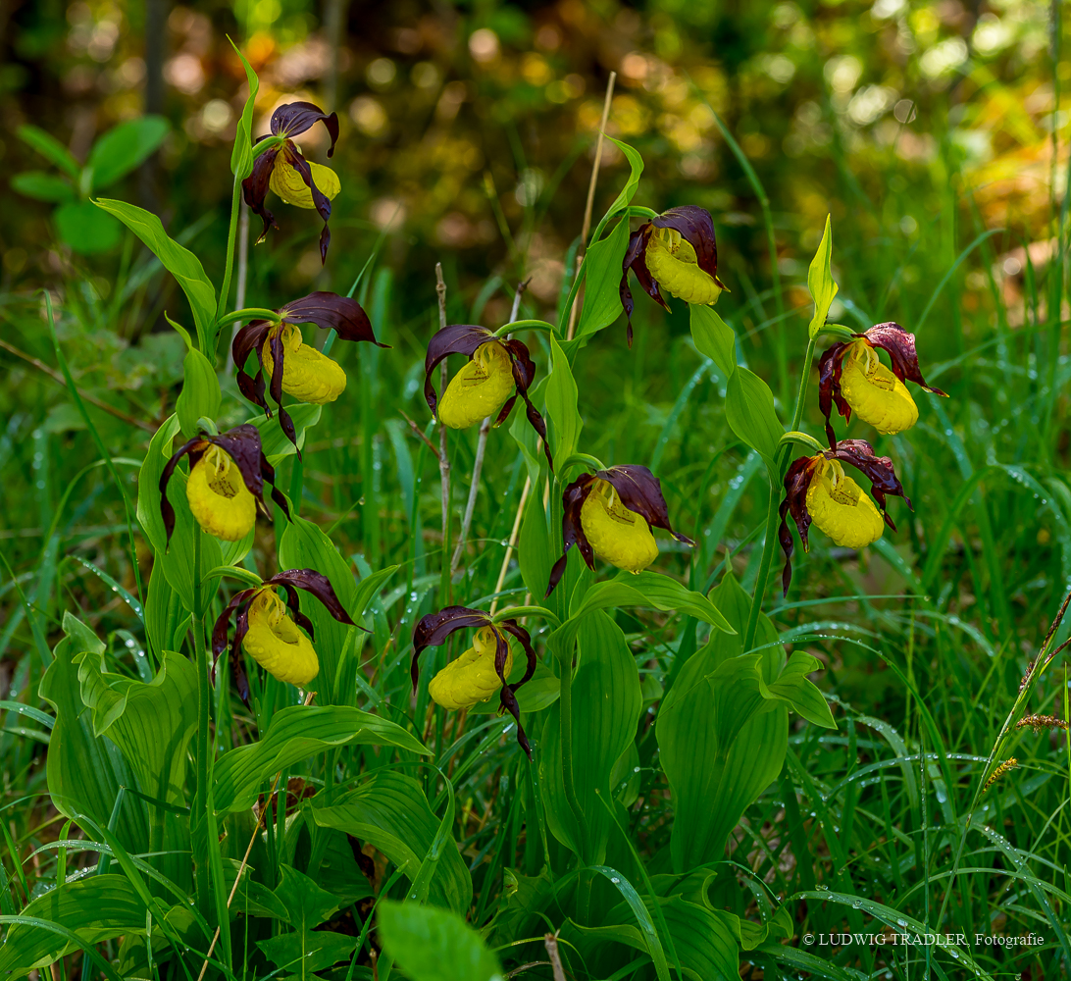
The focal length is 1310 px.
(1) Width of the broad green leaf at column 705, row 740 please.
Solution: 2.0 inches.
